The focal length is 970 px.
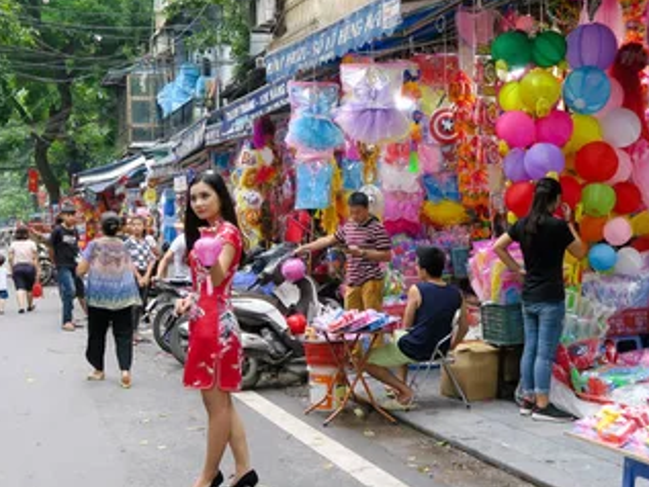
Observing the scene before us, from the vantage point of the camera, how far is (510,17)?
26.4 ft

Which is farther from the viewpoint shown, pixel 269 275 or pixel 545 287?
pixel 269 275

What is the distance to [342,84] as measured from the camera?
31.7 ft

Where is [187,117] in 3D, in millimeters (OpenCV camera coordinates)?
(-4149, -3807, 29041)

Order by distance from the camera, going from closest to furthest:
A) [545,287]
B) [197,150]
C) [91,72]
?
[545,287], [197,150], [91,72]

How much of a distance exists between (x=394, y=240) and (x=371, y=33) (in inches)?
122

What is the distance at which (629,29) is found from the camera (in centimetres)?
744

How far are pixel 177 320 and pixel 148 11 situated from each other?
2618cm

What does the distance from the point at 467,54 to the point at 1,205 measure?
6485cm

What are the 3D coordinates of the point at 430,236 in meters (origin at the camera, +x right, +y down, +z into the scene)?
(1.16, -0.08, 10.70)

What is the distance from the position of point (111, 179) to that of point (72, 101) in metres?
11.3

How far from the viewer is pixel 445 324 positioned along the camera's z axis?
24.4 ft

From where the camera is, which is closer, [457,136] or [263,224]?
[457,136]

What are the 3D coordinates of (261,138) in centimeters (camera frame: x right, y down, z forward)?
(-93, -155, 1415)

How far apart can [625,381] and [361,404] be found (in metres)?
2.02

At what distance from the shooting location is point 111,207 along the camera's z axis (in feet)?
105

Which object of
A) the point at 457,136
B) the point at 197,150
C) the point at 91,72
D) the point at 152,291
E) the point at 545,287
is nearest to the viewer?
the point at 545,287

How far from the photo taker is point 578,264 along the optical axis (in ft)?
25.0

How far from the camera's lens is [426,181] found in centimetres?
1032

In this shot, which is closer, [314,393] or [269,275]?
[314,393]

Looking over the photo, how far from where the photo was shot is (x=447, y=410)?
7547 mm

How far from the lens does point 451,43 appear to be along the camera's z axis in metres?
10.3

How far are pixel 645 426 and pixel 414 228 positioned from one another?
21.5 feet
